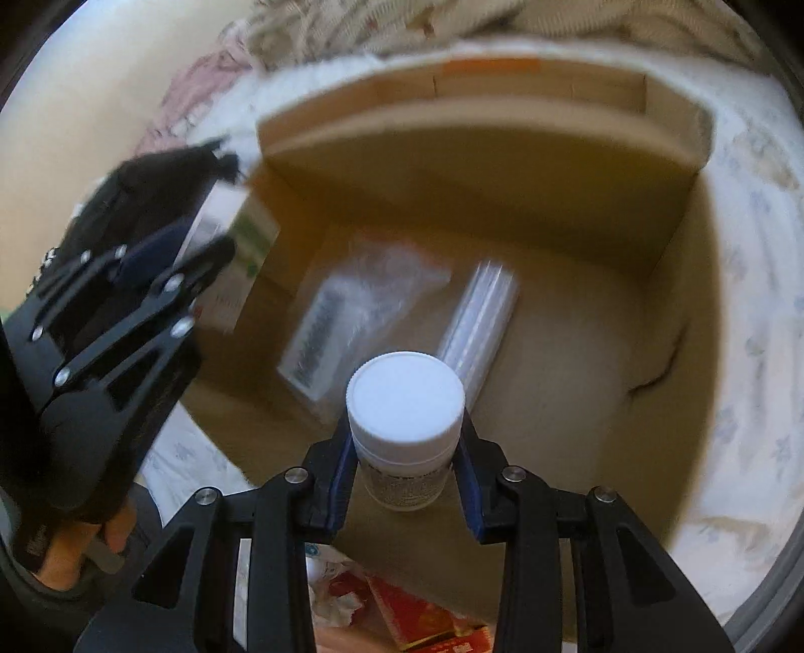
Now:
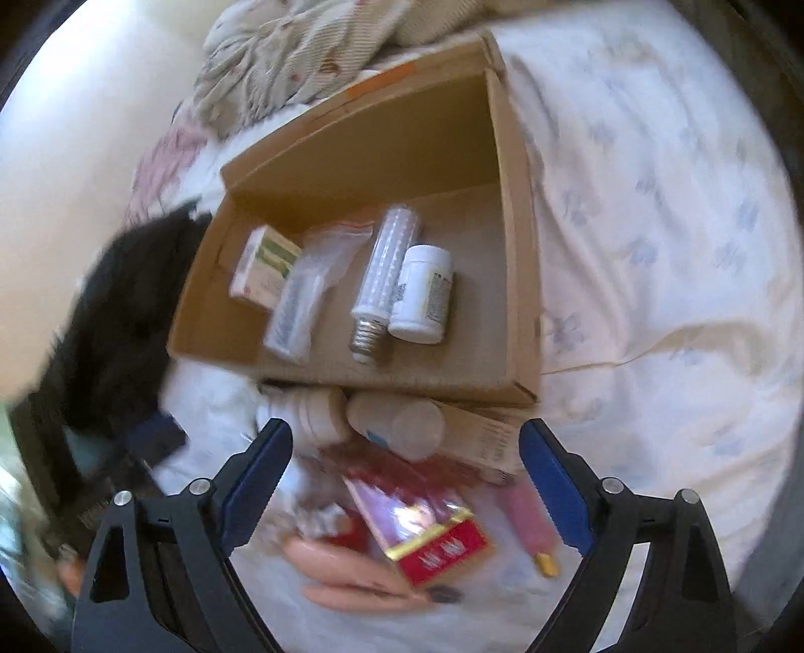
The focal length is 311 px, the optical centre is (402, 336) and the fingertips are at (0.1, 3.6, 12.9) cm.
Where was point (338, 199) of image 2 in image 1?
[415, 213]
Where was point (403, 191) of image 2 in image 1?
[498, 232]
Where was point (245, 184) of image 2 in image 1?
[289, 154]
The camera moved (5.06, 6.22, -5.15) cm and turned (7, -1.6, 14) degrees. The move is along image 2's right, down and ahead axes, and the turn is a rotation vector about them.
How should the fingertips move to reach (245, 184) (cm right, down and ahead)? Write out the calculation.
Same point in image 1: (289, 154)
Lens distortion: too large to triangulate
Depth by eye: about 21.9 cm
Right of the camera: about -13.4 cm
Down from the camera: about -13.1 cm
From the fingertips = (right, down, depth) - fingertips = (-13.4, -13.1, 21.9) - (0.1, 3.6, 12.9) = (-13.5, -16.7, 9.0) cm
Would the fingertips close on that exact spot? no
